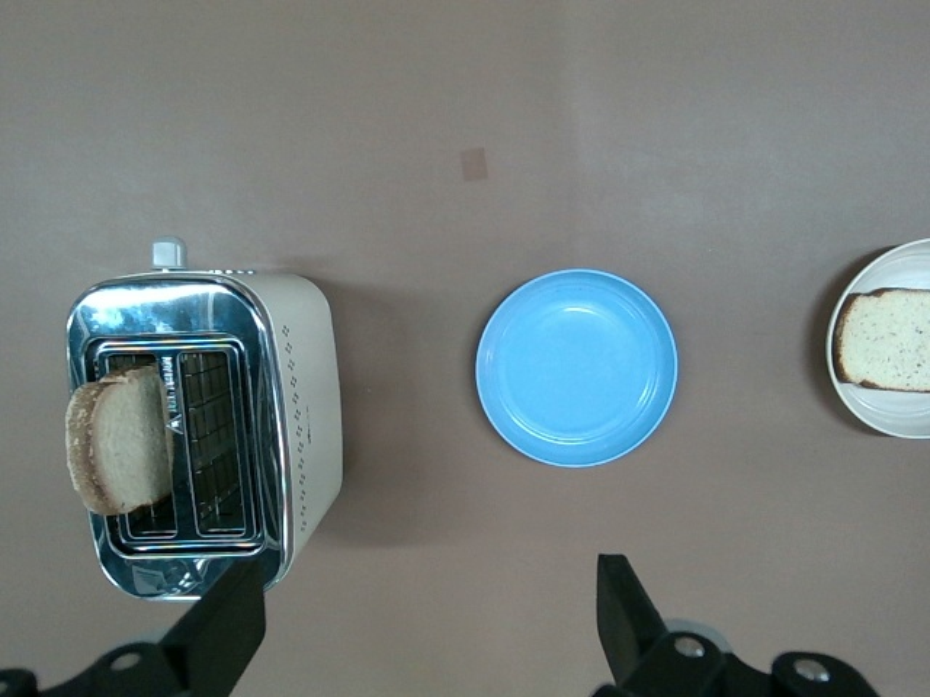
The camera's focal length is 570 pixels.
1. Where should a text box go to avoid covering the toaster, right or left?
right
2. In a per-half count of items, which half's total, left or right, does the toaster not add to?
right
